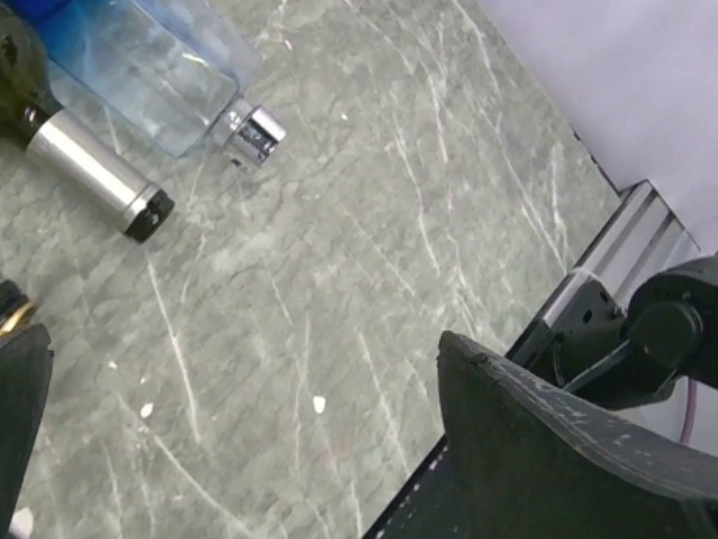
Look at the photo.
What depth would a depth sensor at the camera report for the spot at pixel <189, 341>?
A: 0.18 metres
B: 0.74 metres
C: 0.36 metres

C

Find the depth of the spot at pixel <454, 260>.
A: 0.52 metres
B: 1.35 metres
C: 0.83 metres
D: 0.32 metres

A

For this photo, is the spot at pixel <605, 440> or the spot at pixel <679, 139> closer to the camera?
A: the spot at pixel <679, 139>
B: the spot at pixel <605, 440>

B

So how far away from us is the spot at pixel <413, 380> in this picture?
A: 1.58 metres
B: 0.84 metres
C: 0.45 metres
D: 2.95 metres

C

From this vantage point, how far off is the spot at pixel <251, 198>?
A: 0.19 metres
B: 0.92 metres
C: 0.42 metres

C

